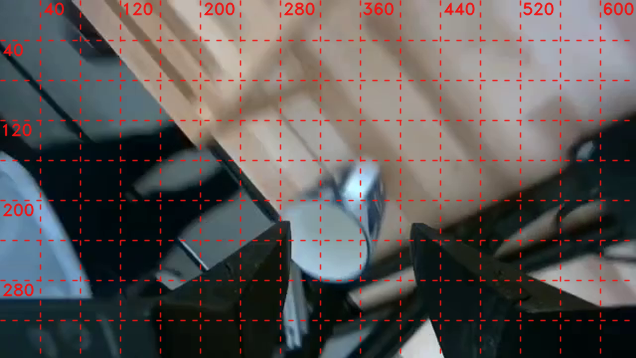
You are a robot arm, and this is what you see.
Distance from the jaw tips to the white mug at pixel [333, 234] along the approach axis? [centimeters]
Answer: 13.3 cm
